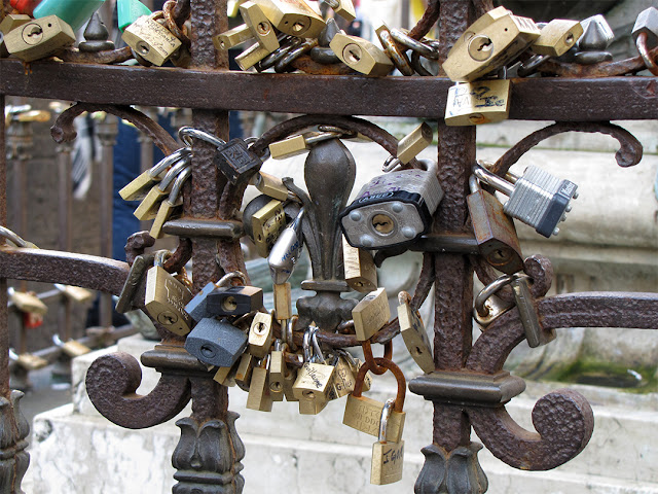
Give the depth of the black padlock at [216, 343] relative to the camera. 0.968 m
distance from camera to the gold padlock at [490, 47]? 0.878 m
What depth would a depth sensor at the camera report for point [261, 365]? 0.998 m
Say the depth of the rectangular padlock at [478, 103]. 0.892 m
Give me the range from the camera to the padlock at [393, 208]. 0.911 m
